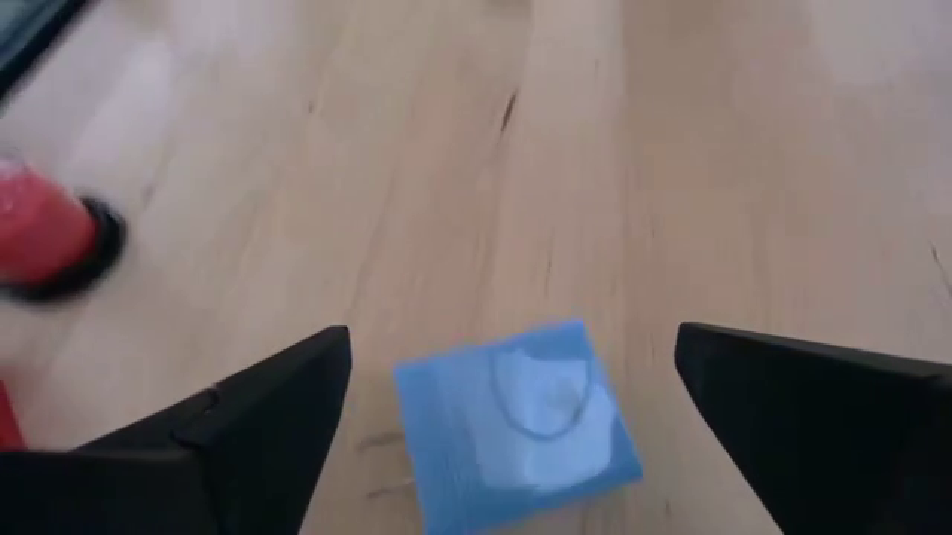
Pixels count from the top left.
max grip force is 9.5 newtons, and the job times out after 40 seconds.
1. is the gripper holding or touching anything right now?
no, nothing
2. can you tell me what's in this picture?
a blurry view of a wooden surface with a small blue object between two black gripper fingers, and some red and black items at the left edge.
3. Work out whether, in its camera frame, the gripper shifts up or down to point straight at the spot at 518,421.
Down
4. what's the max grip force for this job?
9.5 newtons
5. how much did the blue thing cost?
i can't tell its price from a photo.
